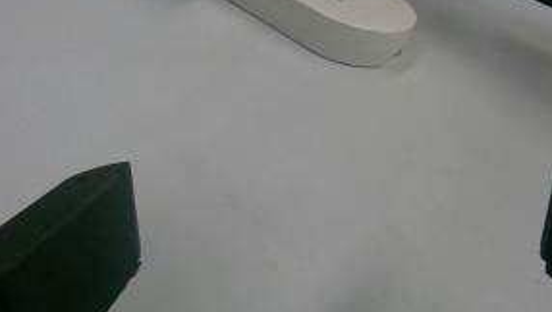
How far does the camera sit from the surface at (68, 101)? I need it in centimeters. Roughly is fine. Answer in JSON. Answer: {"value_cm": 22}
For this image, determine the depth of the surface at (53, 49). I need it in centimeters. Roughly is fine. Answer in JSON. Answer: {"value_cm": 25}
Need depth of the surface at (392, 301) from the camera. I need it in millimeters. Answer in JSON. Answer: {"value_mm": 172}
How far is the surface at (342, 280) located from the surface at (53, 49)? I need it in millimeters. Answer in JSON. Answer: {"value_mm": 206}
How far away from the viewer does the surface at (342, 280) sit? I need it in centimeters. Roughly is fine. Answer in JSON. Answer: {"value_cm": 18}
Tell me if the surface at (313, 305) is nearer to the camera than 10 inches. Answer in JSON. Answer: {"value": true}
